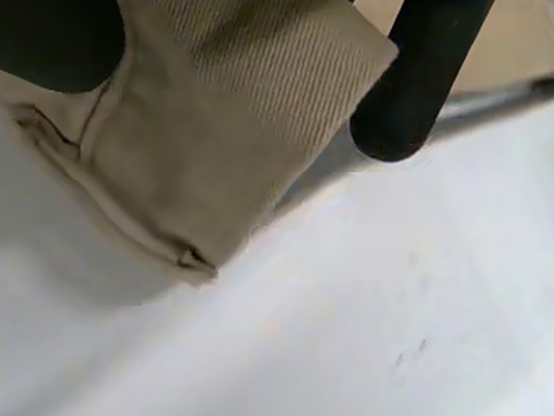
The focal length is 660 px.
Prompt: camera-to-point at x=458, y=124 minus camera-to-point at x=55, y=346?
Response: That's about 14 cm.

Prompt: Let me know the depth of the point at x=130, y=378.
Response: 20 cm from the camera.

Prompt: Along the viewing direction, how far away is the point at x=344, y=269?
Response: 26 cm from the camera.

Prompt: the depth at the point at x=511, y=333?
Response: Estimated at 32 cm.

